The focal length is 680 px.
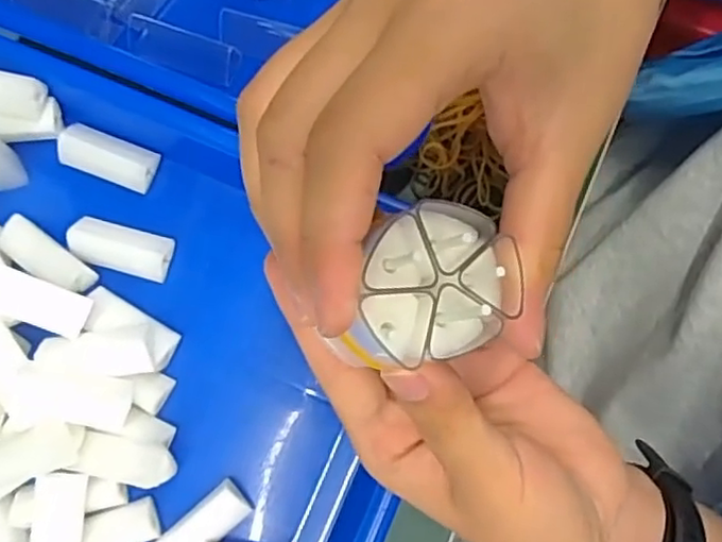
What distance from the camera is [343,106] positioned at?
15.0cm

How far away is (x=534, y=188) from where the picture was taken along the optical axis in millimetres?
172

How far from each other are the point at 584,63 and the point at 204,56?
0.226 m

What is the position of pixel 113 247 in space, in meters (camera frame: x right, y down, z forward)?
(-0.115, -0.011, 0.315)

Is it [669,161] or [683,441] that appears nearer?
[683,441]

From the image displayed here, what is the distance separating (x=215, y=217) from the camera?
0.331 metres

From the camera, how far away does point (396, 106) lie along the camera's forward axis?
144 millimetres

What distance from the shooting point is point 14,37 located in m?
0.325

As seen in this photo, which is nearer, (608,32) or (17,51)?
(608,32)

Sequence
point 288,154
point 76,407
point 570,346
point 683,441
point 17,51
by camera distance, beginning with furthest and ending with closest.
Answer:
point 570,346 → point 683,441 → point 17,51 → point 76,407 → point 288,154

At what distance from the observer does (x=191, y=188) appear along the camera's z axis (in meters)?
0.331

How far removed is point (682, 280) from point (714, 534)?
0.132 m

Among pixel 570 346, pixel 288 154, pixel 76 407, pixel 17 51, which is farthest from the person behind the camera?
pixel 570 346

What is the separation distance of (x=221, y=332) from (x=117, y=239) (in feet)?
0.211

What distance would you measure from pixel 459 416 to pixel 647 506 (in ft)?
0.339

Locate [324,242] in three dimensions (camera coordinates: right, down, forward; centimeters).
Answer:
(-0.8, -0.6, 14.9)

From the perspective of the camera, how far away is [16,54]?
1.065 feet

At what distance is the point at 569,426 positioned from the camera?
0.782 ft

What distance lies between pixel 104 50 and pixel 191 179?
7.1 centimetres

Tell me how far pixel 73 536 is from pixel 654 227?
318 millimetres

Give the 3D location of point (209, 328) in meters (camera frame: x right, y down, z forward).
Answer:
(-0.072, 0.027, 0.324)

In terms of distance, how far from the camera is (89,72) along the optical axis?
31.9 centimetres

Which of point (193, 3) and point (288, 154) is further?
point (193, 3)
